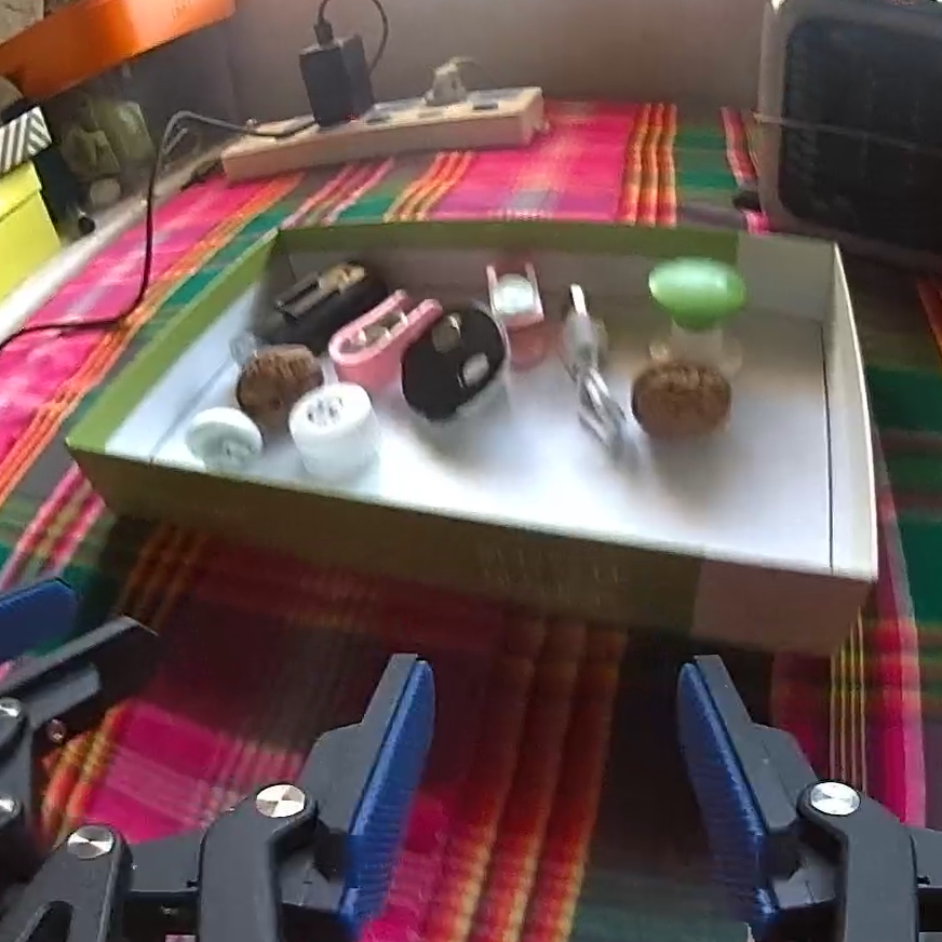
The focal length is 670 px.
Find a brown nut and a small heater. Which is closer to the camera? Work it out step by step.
Brown nut: pixel (676, 398), depth ≈ 18.6 cm
Small heater: pixel (887, 90), depth ≈ 20.6 cm
Comparison: 18.6 < 20.6
Closer to the camera: brown nut
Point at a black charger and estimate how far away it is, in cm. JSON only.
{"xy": [335, 66], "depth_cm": 39.4}
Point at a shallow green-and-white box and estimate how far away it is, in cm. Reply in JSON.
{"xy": [743, 534], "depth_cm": 17.6}
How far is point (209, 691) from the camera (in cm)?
15.9
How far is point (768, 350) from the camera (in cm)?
22.6
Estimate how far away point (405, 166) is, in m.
0.400
